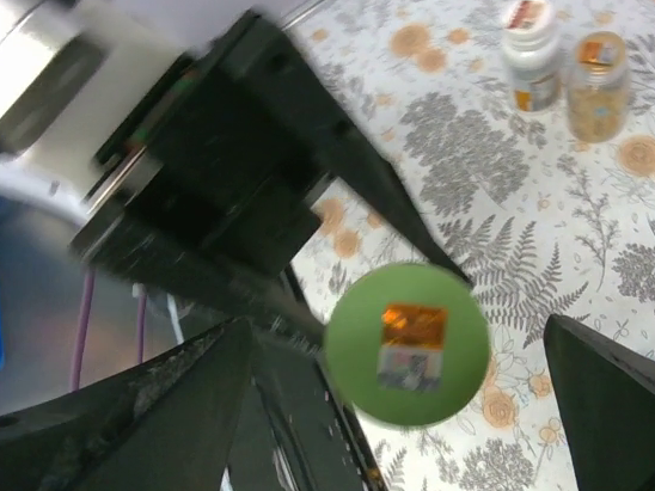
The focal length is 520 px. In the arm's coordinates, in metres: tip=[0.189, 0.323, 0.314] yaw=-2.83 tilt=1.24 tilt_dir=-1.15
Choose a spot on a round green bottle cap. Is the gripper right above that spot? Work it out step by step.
Round green bottle cap: pixel (408, 373)
Going straight down, the gripper lands at: (400, 328)
Offset right in the picture ≈ 0.000 m
Offset up in the picture ≈ -0.012 m
Picture right, in the arm's axes = (cos(yaw), sin(yaw)) = (cos(-2.83), sin(-2.83)) = (-0.952, -0.307)
Picture up, in the arm's axes = (-sin(yaw), cos(yaw)) = (0.307, -0.952)
Move = offset right × picture right + offset up × picture up = 0.000 × (-0.952, -0.307) + (-0.012) × (0.307, -0.952) = (-0.004, 0.011) m
Goal = tip + move = (0.189, 0.323) + (-0.004, 0.011) = (0.185, 0.334) m
Distance to move = √((-0.004)² + 0.011²) = 0.012 m
Lined up (within 0.02 m)? 0.012 < 0.02, so yes
